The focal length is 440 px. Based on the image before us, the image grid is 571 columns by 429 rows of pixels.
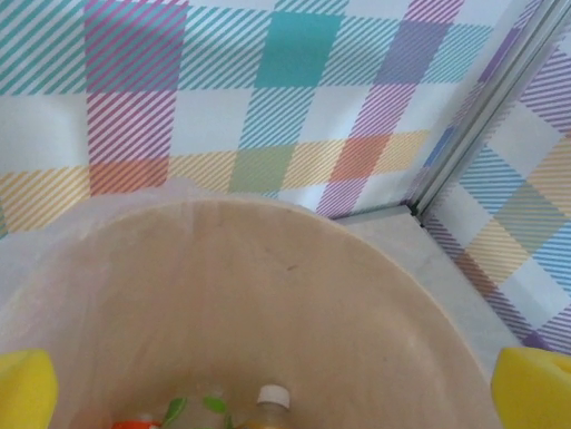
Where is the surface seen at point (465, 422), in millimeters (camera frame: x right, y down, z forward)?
(102, 118, 251)

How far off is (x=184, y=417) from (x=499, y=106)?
2.081 feet

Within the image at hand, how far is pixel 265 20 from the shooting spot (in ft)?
1.401

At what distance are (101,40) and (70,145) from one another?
0.116 metres

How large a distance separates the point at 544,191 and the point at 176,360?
0.599 m

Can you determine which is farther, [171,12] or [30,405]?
[171,12]

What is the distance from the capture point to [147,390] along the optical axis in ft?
1.287

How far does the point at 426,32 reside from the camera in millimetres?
548

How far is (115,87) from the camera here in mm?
404

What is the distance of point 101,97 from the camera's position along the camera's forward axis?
40.5cm

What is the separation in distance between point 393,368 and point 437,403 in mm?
41

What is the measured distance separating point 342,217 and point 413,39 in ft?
1.105

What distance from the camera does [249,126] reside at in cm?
52.2

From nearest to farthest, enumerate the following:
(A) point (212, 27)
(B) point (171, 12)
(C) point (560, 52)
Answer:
1. (B) point (171, 12)
2. (A) point (212, 27)
3. (C) point (560, 52)

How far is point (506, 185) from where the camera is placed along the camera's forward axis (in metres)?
0.731

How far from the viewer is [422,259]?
749 mm

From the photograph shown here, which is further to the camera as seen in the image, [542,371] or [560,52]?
[560,52]

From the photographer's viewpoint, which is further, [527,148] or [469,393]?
[527,148]

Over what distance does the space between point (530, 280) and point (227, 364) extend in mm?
552

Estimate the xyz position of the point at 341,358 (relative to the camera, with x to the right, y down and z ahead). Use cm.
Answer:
(4.4, 11.4, 34.9)

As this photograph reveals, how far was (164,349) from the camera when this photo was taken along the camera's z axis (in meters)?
0.370

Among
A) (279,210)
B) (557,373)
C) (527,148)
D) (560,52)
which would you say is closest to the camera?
(557,373)

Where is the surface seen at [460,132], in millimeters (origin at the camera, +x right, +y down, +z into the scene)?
(297, -141, 751)
